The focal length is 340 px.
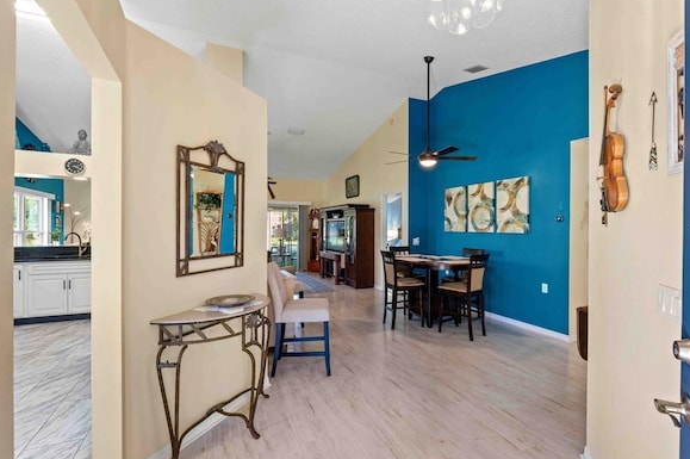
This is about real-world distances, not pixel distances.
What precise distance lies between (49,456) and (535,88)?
5.71 metres

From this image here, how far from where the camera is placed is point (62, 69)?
4519 millimetres

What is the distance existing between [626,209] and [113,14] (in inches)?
98.6

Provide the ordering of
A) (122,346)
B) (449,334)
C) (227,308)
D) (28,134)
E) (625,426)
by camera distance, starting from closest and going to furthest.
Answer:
(625,426) → (122,346) → (227,308) → (449,334) → (28,134)

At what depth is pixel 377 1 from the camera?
324cm

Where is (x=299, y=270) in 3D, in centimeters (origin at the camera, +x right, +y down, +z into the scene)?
(-140, 126, 1063)

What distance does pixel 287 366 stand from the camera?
3.30m

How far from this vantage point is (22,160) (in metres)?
2.52

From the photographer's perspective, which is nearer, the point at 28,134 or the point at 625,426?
the point at 625,426

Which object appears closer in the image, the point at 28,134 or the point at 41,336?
the point at 41,336

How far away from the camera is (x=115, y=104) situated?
66.5 inches

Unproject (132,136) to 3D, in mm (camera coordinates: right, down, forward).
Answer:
(-1096, -483, 1782)

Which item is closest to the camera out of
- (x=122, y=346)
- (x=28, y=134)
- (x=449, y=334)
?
(x=122, y=346)

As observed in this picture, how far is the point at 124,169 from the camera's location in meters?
1.73

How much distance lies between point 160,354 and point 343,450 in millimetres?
1183

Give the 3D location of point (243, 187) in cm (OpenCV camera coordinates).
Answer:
(-76, -31, 256)

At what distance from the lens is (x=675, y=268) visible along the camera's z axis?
1123 mm

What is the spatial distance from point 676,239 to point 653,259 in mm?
171

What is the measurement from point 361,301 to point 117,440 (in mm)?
4652

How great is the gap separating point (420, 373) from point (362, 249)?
4405 mm

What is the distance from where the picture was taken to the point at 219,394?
239cm

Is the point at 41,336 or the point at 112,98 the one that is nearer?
the point at 112,98

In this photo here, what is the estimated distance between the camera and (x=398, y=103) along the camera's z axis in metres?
6.43
